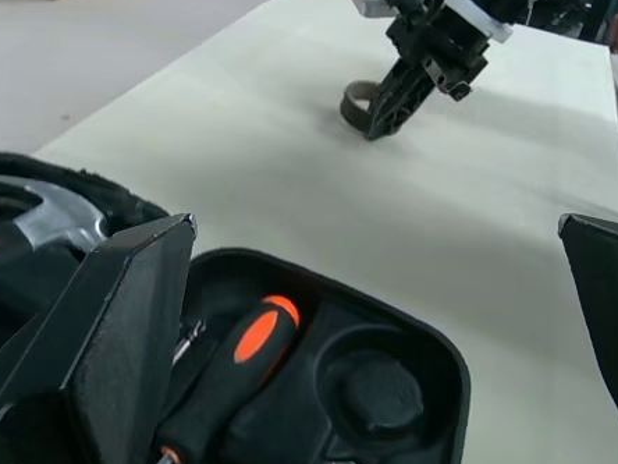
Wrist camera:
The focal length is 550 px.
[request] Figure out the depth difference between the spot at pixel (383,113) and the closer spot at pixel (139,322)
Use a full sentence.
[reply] Relative to the spot at pixel (139,322), the spot at pixel (383,113) is further back by 12.2 in.
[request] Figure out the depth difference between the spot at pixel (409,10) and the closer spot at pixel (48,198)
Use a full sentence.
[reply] Relative to the spot at pixel (48,198), the spot at pixel (409,10) is further back by 2.1 in.
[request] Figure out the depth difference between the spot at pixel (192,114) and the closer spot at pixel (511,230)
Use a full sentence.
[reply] Relative to the spot at pixel (511,230), the spot at pixel (192,114) is further back by 2.2 in.
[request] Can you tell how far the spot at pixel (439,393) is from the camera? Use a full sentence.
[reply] The spot at pixel (439,393) lies at roughly 9.1 in from the camera.
